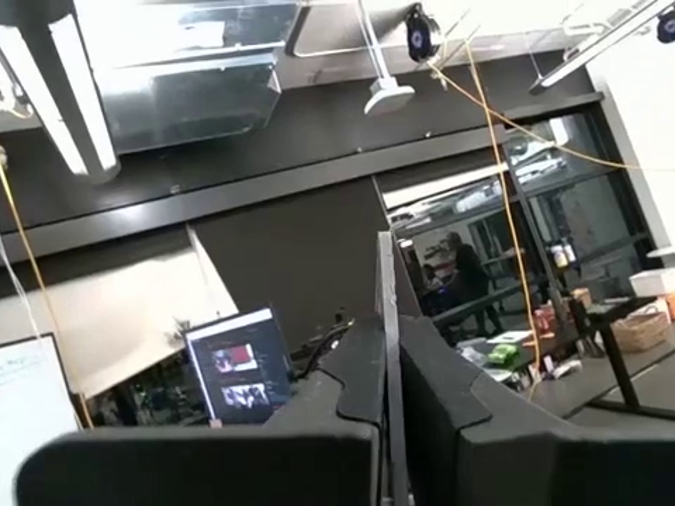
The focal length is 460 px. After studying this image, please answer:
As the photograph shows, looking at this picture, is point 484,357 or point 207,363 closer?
point 207,363

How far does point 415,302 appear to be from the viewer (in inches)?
137.34

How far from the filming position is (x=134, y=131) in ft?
8.844

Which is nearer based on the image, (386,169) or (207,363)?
(207,363)

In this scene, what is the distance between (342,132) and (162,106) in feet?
4.625

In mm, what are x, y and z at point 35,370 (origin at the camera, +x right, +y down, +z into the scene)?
(-1658, 646, 2513)

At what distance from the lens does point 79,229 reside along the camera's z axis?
2.872 meters

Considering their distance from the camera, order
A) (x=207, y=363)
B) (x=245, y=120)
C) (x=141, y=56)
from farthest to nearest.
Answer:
(x=245, y=120), (x=141, y=56), (x=207, y=363)

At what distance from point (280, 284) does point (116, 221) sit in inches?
45.07

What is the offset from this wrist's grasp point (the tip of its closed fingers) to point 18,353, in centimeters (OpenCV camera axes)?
(-173.4, 52.5, 236.2)

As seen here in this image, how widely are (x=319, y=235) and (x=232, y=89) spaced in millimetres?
1216

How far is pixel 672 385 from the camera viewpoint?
3076 mm

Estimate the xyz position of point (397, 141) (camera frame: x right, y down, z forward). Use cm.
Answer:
(47.7, -88.8, 363.2)

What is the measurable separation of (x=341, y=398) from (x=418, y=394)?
0.017 metres

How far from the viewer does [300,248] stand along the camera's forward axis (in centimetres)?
331.0

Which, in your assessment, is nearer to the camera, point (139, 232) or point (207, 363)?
point (207, 363)

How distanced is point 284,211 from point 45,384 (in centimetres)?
179.0

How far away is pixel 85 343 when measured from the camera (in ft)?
9.306

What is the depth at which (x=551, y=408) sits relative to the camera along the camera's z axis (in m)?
3.365

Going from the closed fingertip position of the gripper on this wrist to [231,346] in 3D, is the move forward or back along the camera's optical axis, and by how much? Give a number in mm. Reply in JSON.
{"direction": "forward", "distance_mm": 1189}

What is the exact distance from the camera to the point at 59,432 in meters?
2.498

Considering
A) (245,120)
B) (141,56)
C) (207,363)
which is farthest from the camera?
(245,120)

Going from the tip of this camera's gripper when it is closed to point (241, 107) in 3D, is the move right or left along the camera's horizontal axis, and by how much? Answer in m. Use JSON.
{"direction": "left", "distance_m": 0.590}

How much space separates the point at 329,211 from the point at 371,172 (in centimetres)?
46.1

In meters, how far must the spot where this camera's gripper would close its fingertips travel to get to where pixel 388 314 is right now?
0.012

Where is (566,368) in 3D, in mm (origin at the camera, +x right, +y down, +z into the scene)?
(1963, 996, 3877)

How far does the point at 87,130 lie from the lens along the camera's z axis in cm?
164.5
